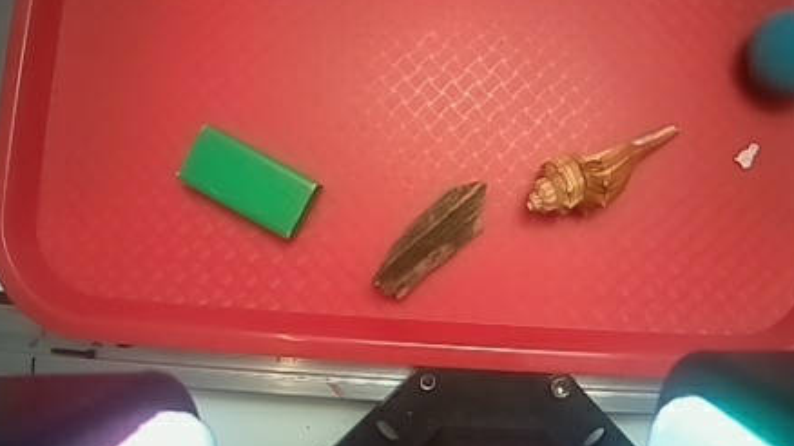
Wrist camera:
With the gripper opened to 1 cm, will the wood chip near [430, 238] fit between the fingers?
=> No.
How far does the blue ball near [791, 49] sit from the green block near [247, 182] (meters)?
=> 0.254
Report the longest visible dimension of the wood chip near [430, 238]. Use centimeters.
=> 6.5
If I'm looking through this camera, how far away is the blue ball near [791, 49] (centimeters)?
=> 26.3
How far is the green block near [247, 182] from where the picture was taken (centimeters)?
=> 27.0
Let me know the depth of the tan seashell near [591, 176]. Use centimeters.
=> 26.7
